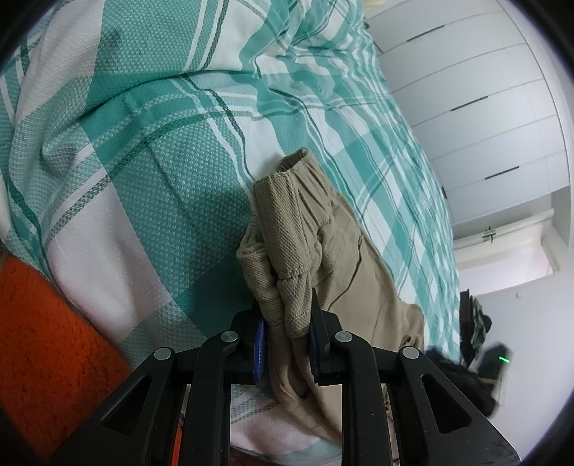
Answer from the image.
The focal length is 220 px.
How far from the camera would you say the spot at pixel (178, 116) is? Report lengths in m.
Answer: 0.11 m.
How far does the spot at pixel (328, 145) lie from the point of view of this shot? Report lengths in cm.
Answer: Roughly 29 cm.
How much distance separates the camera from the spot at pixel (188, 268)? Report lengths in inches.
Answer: 4 in, roughly.
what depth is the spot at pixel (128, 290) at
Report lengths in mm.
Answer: That's 98 mm.
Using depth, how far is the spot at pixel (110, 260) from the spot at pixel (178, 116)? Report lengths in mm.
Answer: Best guess: 91 mm.
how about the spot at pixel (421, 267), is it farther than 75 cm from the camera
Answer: no
